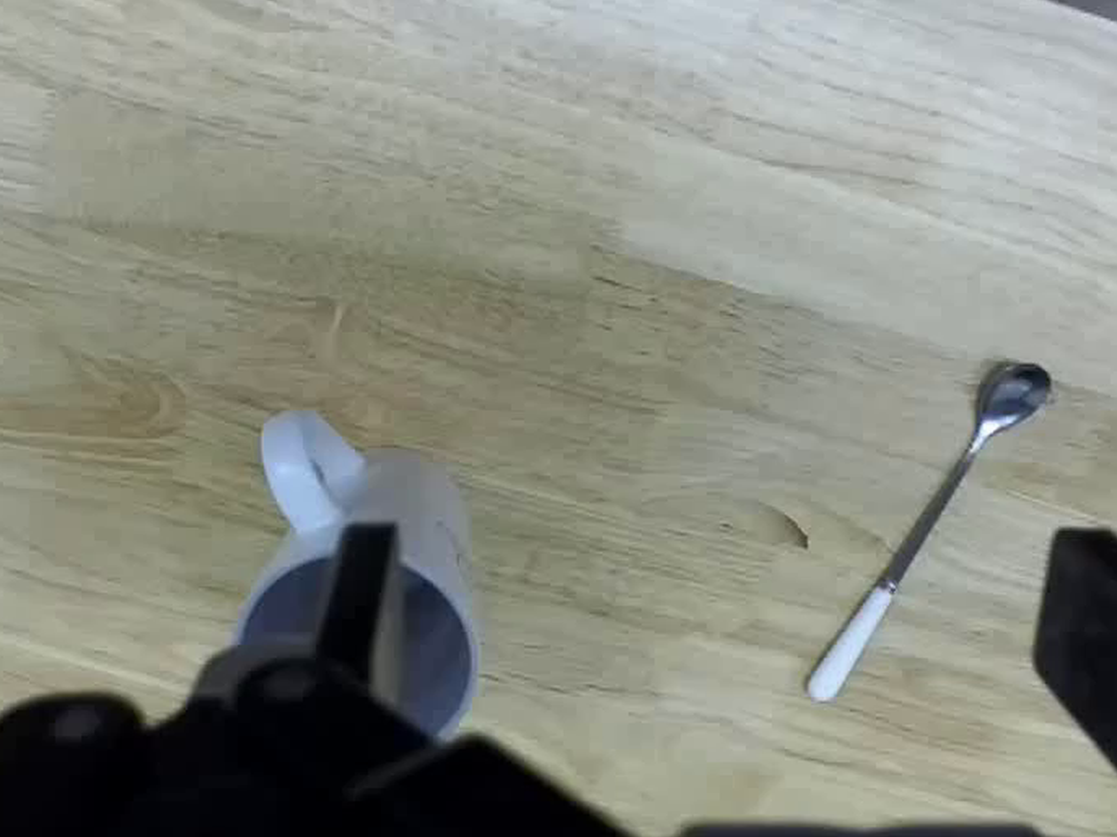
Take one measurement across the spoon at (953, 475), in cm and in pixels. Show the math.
Physical span ≈ 17.1 cm
Edges: (807, 681), (1032, 365)
Span in the image = √((1032 - 807)² + (681 - 365)²) = 388 px
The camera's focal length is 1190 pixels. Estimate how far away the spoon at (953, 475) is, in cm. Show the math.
Distance = focal length × physical span / span in the image = 1190 × 17.1 / 388 = 52.4 cm
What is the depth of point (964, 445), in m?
0.514
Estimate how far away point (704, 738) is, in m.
0.561
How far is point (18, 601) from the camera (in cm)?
54.3
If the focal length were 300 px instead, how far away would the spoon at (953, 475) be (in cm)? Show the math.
Distance = focal length × physical span / span in the image = 300 × 17.1 / 388 = 13.2 cm
